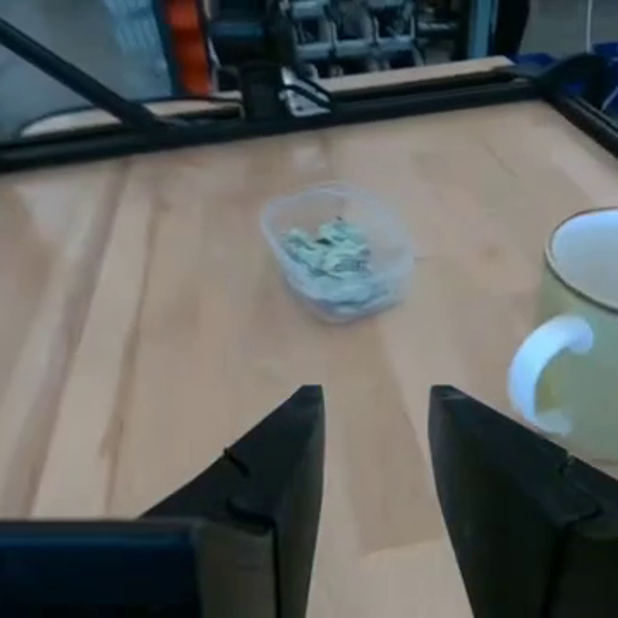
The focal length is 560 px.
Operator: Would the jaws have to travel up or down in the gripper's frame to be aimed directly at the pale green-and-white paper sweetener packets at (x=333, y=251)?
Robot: down
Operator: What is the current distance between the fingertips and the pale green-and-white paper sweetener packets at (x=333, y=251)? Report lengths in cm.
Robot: 38.3cm
